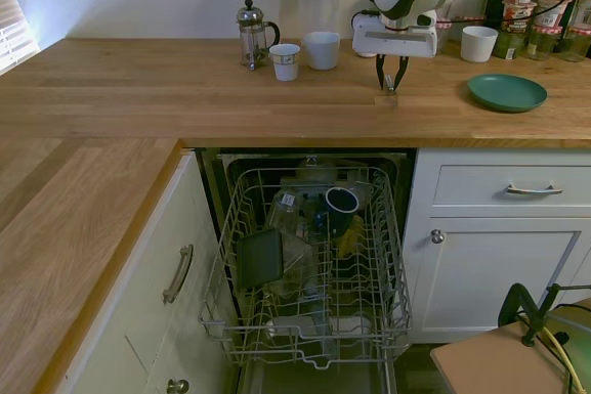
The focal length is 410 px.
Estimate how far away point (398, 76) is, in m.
1.01
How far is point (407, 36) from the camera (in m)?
0.94
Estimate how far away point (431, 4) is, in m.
0.79
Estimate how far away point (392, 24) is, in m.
0.90
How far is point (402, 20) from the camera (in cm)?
89.6
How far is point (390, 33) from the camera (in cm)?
94.4
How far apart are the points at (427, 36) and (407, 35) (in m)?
0.05
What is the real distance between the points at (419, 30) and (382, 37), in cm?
8.7
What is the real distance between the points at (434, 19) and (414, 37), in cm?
6.2
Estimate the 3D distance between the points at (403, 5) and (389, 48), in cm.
21.7
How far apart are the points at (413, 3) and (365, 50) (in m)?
0.24
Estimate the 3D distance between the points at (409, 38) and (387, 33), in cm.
5.1
